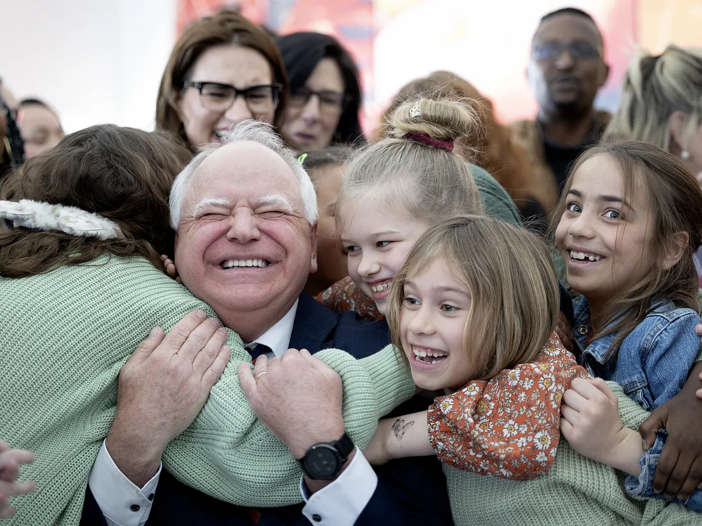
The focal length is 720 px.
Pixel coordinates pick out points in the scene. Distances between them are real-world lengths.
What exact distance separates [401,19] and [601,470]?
454 centimetres

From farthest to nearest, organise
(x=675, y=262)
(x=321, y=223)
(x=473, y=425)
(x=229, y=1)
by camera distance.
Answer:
(x=229, y=1) → (x=321, y=223) → (x=675, y=262) → (x=473, y=425)

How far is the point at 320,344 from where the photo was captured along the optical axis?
2.22m

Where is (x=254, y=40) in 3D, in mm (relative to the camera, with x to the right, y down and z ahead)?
(-441, -1014, 3261)

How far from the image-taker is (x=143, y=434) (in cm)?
182

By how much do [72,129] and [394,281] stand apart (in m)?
6.11

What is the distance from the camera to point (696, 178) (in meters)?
2.24

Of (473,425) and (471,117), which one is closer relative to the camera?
(473,425)

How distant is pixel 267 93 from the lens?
10.8ft

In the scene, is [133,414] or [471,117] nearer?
[133,414]

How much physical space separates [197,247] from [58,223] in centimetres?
40

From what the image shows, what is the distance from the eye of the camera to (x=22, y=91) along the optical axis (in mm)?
6851

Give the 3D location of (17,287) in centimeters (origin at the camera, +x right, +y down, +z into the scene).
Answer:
(-89, 6, 190)

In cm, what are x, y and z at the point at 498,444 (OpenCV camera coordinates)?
(34, 42, 164)

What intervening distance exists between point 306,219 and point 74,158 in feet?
2.38

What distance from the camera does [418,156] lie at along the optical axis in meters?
2.27

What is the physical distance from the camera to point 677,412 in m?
1.81

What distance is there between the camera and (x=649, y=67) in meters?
3.61

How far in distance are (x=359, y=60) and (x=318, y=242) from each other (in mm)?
3286

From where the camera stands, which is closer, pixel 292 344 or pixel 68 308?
pixel 68 308

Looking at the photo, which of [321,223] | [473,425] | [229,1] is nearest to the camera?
[473,425]

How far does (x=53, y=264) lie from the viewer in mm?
1990

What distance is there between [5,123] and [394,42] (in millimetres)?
3291
